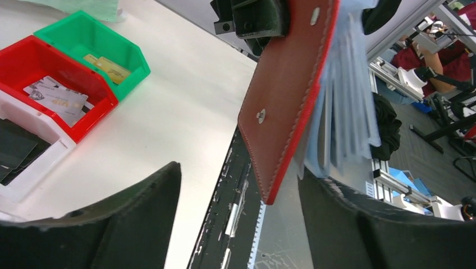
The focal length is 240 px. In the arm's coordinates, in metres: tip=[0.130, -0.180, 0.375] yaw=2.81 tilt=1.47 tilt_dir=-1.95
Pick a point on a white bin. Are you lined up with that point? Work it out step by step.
White bin: pixel (39, 162)
Spot straight below the gripper: (238, 165)
Error right in the picture ≈ -0.206 m
Error up in the picture ≈ 0.105 m
Picture right, in the arm's axes = (cos(yaw), sin(yaw)) = (cos(2.81), sin(2.81)) = (-0.946, 0.326)
Picture up, in the arm's axes = (-sin(yaw), cos(yaw)) = (-0.326, -0.946)
Move = error right * picture right + error up * picture up = -0.206 * (-0.946, 0.326) + 0.105 * (-0.326, -0.946) = (0.161, -0.166) m
New position = tip + move = (0.130, -0.180) + (0.161, -0.166) = (0.291, -0.346) m
Distance to move = sqrt(0.161^2 + (-0.166)^2) = 0.231 m
Lined up (within 0.02 m)? 0.231 >= 0.02, so no
